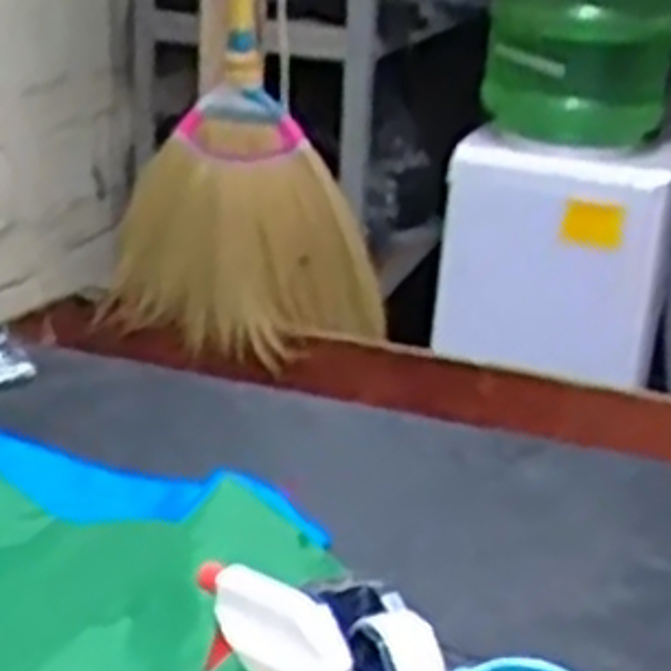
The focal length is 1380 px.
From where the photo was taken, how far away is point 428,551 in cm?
102.9

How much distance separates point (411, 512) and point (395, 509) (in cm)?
1.5

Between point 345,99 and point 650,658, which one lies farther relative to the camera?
point 345,99

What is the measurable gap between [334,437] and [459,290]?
0.908m

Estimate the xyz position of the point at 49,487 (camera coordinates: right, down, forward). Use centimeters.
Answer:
(-23.2, 12.3, 111.2)

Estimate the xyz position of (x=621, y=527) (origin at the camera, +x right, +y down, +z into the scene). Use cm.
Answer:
(21.8, 14.6, 104.8)

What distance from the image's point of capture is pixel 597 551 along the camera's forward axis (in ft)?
3.313

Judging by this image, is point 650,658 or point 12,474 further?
point 12,474

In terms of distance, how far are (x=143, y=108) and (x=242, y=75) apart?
51.4 cm

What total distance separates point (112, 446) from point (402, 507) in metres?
0.291

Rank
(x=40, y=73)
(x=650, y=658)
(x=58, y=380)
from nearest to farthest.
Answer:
(x=650, y=658)
(x=58, y=380)
(x=40, y=73)

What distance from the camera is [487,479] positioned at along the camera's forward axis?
1.125 metres

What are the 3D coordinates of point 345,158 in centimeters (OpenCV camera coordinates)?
(1.6, -29.2, 233.4)

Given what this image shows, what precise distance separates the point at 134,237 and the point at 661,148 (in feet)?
2.554

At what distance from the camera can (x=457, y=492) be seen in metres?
1.107

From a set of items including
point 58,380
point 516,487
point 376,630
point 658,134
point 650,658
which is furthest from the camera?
point 658,134

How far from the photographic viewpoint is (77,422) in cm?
125.1

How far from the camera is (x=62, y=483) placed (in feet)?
3.653

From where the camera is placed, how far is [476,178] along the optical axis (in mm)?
1891

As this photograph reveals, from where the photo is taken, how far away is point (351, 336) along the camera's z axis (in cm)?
197.2

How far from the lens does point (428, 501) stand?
3.603 ft

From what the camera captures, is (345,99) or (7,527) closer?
(7,527)

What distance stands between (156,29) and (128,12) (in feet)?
0.301
